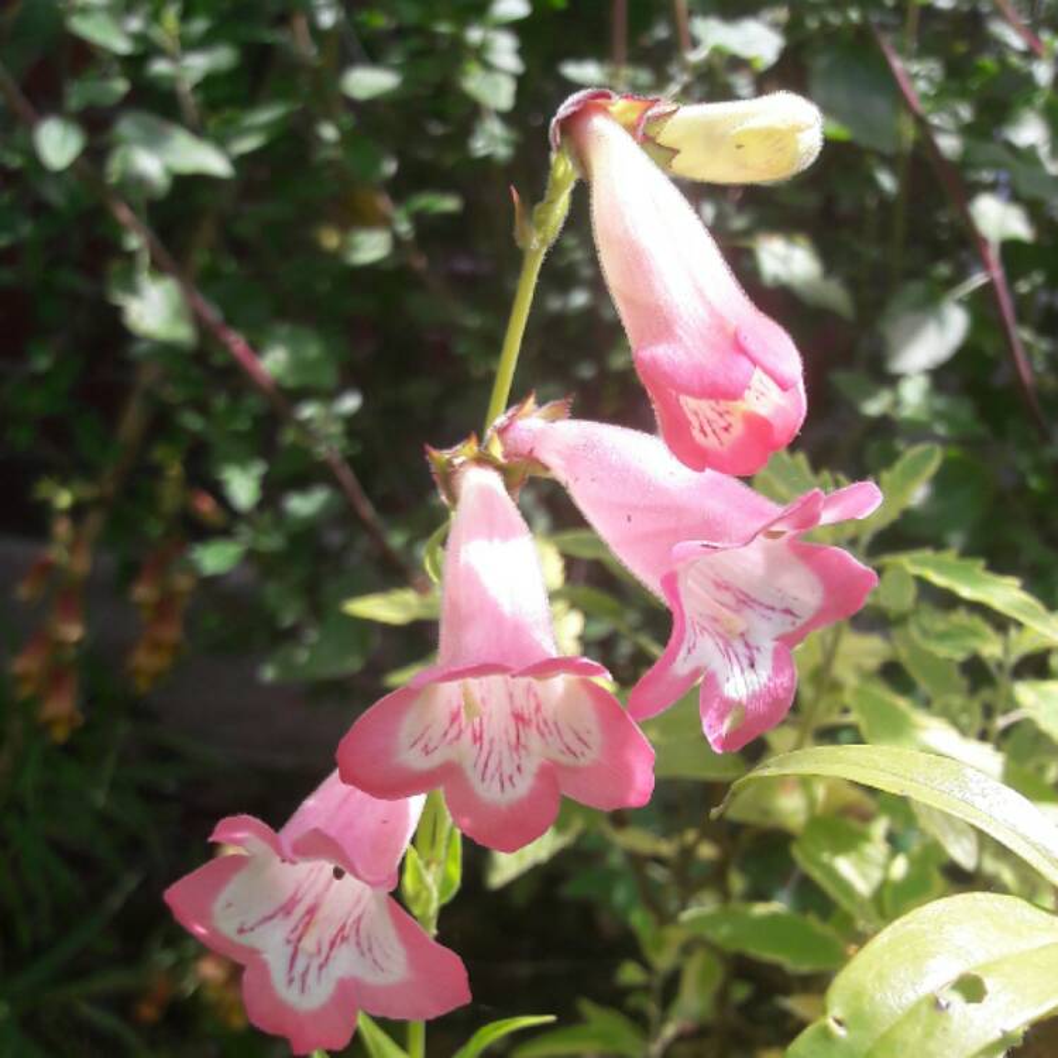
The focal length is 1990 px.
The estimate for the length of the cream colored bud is 1.7 centimeters.
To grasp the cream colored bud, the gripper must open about 0.8 centimeters.
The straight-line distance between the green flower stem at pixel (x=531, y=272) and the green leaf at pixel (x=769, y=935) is 10.3 centimeters.
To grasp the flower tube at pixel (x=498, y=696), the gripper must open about 2.5 centimeters.
